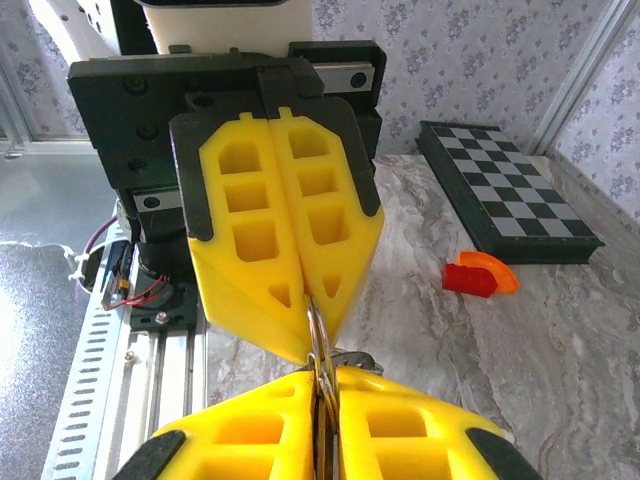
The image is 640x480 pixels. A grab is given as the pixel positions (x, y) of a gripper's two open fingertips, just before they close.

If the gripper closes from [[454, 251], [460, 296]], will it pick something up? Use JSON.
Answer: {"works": true}

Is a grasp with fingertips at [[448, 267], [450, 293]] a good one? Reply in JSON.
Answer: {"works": true}

